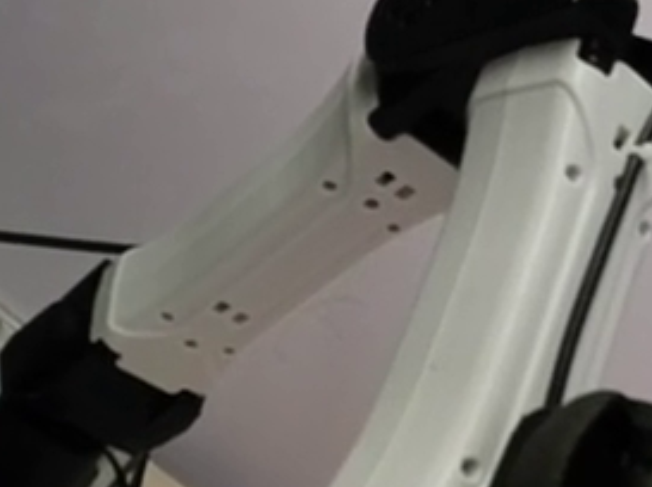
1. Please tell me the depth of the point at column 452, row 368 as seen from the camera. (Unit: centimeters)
~33.7 centimeters
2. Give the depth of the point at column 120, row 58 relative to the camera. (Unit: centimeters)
~81.5 centimeters
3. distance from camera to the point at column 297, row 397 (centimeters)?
~84.4 centimeters
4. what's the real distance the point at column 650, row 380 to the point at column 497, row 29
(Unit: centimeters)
~50.1 centimeters
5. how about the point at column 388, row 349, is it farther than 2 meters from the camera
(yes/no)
No
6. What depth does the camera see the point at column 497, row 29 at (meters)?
~0.375 meters
